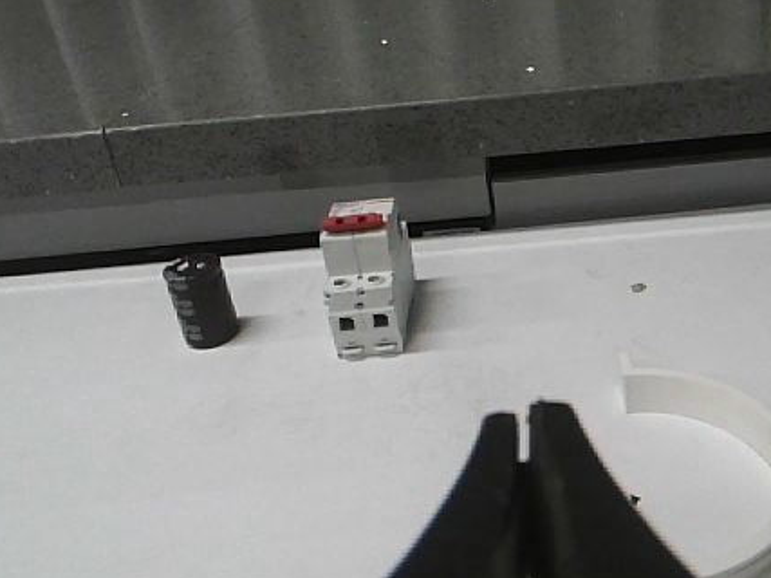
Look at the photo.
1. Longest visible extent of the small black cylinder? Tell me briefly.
It's about 5.3 cm long.
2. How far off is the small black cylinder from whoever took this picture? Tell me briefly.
I'd estimate 47.8 cm.
